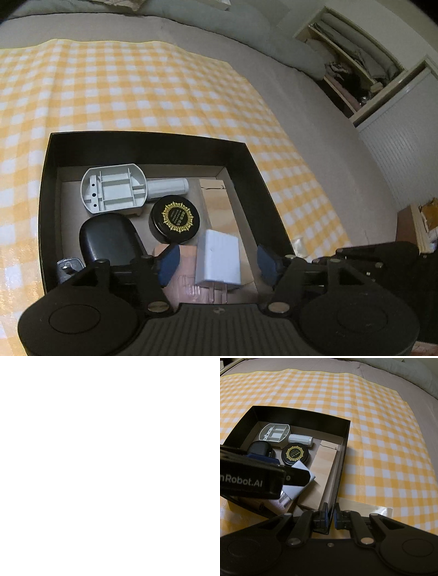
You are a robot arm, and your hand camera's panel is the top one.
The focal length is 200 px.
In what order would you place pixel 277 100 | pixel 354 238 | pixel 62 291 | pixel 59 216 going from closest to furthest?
pixel 62 291 < pixel 59 216 < pixel 354 238 < pixel 277 100

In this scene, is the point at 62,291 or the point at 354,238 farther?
the point at 354,238

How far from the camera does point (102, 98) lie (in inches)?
9.30

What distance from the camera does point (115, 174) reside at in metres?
0.18

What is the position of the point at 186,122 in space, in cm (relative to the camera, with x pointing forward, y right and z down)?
(29.5, -5.0, -11.8)

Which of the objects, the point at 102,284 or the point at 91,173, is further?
the point at 91,173

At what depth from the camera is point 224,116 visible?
35.6cm

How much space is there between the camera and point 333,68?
1133 mm

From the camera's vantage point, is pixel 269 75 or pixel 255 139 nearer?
pixel 255 139

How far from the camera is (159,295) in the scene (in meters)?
0.07

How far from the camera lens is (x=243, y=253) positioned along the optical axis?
210mm

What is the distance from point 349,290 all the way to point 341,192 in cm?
51.1

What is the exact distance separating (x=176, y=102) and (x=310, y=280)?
32.1 centimetres

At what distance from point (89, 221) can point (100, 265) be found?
0.07 meters

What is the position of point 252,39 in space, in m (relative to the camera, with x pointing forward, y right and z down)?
(0.798, 0.173, -0.814)

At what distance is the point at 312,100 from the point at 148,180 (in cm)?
94.0

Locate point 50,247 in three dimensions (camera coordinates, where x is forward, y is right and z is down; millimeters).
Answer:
(101, -114, 33)

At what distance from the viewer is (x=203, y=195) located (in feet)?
0.73

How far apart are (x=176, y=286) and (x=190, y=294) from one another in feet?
0.05

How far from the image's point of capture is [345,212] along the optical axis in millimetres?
447

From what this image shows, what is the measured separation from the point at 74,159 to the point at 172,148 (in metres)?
0.10

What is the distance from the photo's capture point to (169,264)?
0.373ft

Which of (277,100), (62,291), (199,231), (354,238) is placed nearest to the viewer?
(62,291)
